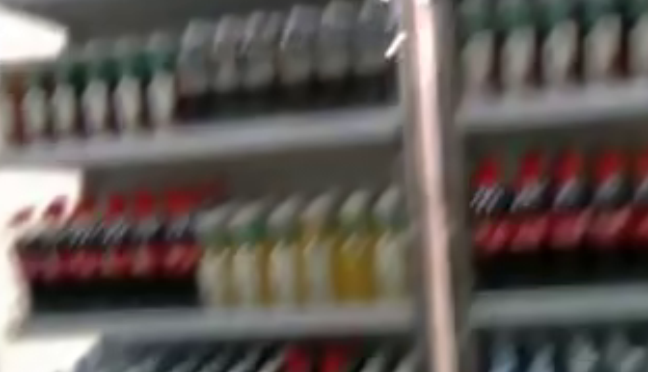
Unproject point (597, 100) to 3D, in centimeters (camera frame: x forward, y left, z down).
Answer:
(99.8, -40.5, -12.6)

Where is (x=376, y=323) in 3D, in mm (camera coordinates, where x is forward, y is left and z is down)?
(1105, -87, 223)

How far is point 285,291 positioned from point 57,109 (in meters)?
0.528

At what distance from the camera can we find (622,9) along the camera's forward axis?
3.270 feet

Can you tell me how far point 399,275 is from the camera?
109.4cm

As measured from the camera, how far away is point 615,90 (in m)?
0.991

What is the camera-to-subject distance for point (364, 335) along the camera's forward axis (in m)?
1.173

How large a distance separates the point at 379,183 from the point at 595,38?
43.6 cm

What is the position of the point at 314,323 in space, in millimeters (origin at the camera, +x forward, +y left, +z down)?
(1124, 14, 226)

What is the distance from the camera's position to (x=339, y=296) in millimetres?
1123

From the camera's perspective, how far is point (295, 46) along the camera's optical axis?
1.147 meters

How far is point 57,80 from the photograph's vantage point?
1299 mm

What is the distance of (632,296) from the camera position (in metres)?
0.999

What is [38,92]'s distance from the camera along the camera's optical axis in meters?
1.305
